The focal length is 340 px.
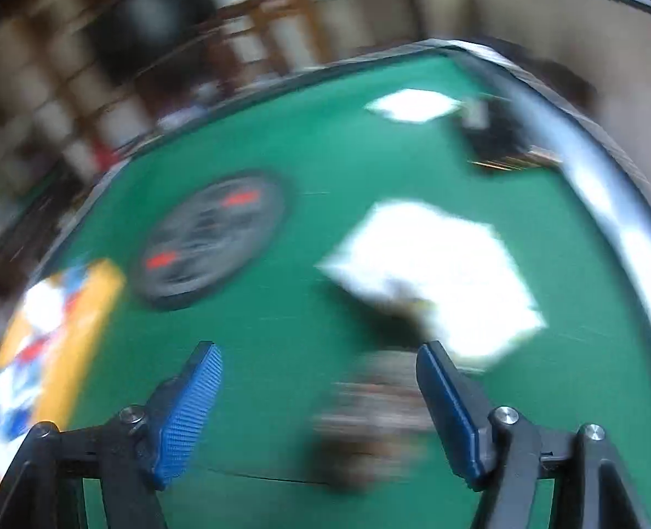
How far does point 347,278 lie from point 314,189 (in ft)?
0.473

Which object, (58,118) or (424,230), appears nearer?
(424,230)

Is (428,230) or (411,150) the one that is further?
(411,150)

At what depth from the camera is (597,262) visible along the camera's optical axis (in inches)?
7.03

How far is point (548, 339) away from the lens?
166 mm

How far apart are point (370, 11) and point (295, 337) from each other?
7.547 ft

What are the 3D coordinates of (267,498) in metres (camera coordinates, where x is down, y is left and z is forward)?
(0.138, 0.033, 0.162)

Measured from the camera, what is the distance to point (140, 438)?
0.063 m

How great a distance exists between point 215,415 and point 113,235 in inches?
15.73

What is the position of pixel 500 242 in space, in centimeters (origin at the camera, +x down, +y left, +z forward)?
(-1.6, -12.7, 22.2)

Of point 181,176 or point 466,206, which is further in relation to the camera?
point 181,176

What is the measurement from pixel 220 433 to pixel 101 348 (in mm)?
200

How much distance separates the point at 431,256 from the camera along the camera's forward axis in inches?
6.80

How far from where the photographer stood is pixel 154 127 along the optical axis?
2.489 m

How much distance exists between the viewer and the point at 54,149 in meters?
2.454

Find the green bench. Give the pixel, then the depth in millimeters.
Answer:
[291,329], 239 millimeters

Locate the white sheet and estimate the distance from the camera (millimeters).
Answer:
(439, 274), 169 millimeters

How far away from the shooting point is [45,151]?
8.023ft

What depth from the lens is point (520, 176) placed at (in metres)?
0.255
